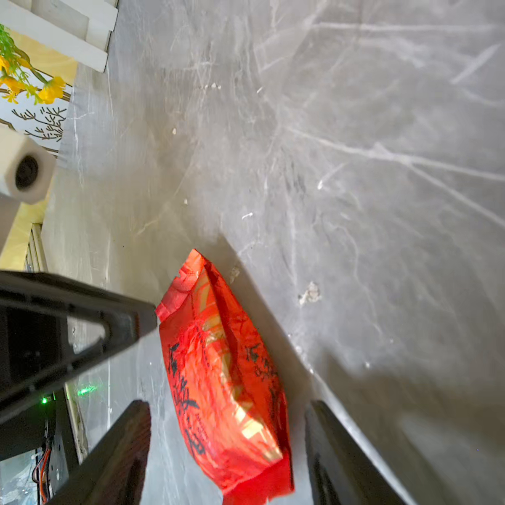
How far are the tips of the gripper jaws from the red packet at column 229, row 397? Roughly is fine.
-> 19 millimetres
